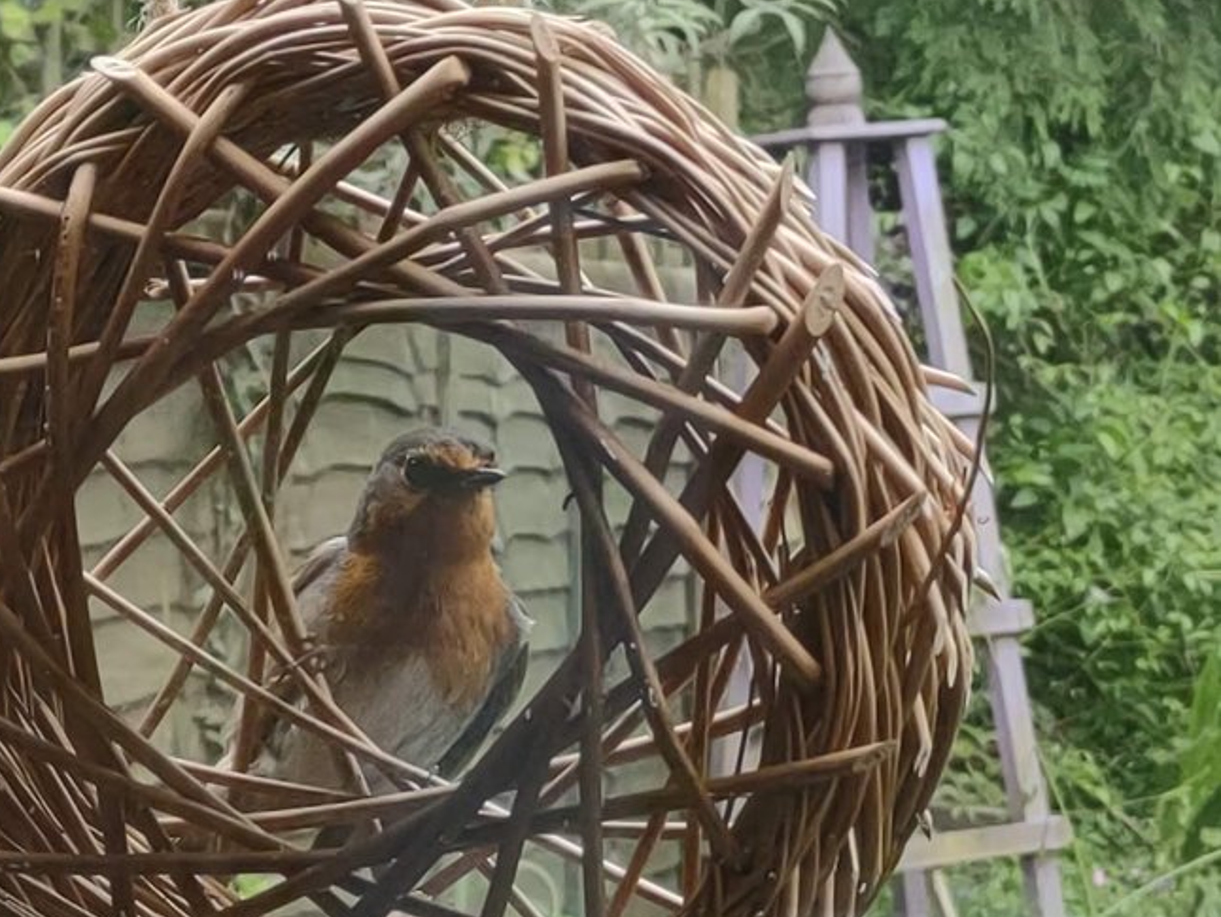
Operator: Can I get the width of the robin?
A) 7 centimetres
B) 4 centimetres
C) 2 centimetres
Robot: A
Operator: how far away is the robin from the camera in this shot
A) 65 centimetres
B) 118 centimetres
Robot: B
